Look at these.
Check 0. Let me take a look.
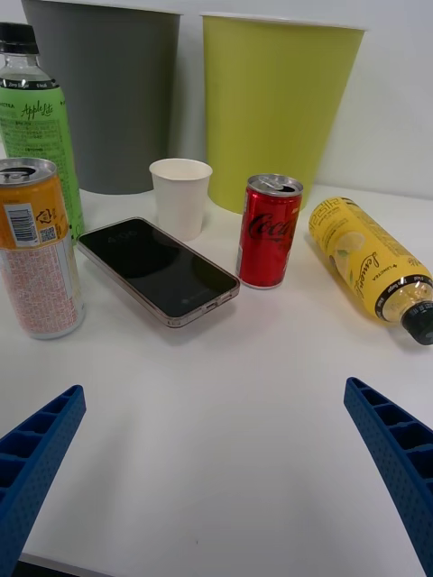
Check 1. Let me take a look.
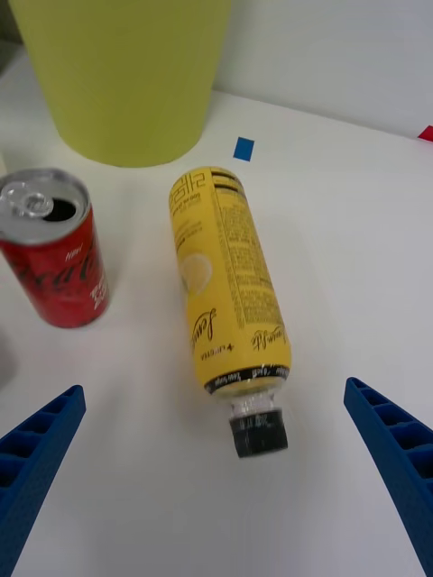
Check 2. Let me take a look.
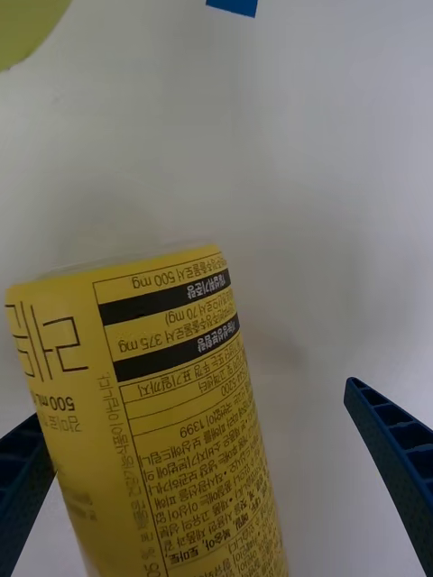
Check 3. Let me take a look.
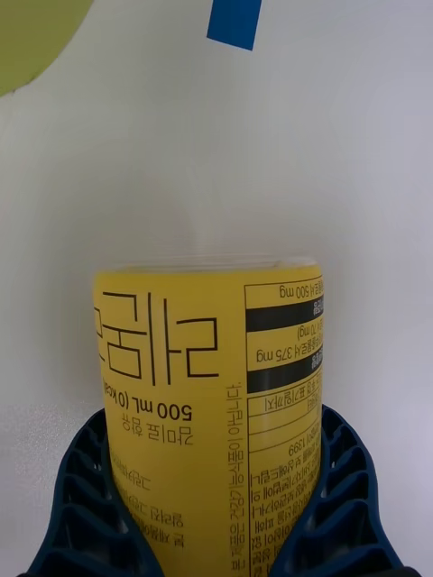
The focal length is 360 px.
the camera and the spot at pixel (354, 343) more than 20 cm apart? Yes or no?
No.
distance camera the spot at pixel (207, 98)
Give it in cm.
14.2 cm.
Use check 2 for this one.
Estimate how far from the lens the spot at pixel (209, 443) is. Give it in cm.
8.8 cm.
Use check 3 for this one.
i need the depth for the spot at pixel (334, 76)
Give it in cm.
14.9 cm.
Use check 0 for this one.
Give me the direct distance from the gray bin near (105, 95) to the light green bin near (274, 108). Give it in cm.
21.0 cm.
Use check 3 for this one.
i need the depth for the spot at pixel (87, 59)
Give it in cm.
13.4 cm.
